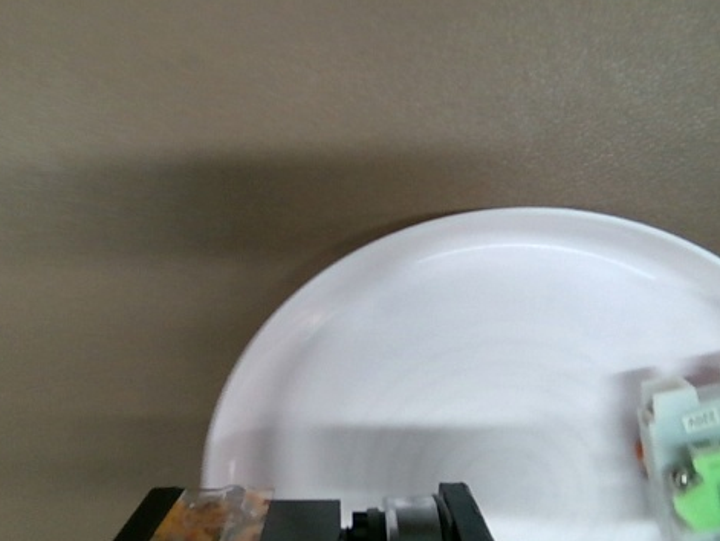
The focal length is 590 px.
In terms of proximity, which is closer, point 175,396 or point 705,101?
point 705,101

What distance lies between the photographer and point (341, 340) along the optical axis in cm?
17.4

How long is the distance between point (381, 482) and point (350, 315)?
0.181ft

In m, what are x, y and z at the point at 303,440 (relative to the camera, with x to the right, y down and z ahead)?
(-0.018, 0.053, 0.181)

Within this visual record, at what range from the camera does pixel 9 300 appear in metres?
0.190

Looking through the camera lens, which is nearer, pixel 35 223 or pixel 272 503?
pixel 272 503

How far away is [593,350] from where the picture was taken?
6.67 inches

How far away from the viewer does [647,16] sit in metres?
0.156

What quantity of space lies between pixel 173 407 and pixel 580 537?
0.443 feet

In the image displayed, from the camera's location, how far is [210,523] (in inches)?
5.01

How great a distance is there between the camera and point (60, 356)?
0.629 ft

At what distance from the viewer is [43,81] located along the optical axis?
0.577ft

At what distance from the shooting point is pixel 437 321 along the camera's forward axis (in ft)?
0.563

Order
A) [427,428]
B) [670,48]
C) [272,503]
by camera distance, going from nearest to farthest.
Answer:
[272,503] → [670,48] → [427,428]

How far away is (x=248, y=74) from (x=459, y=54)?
59 millimetres

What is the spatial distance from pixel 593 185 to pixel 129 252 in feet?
0.456

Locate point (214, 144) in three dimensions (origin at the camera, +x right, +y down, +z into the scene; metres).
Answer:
(-0.043, -0.037, 0.174)

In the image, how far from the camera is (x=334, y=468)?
18.3 cm

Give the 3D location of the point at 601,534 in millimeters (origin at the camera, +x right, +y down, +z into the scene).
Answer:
(74, 81, 180)

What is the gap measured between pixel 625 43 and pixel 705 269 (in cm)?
6.3

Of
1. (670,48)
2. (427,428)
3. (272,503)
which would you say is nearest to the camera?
(272,503)

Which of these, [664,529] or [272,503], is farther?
[664,529]

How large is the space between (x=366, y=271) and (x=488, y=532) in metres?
0.073
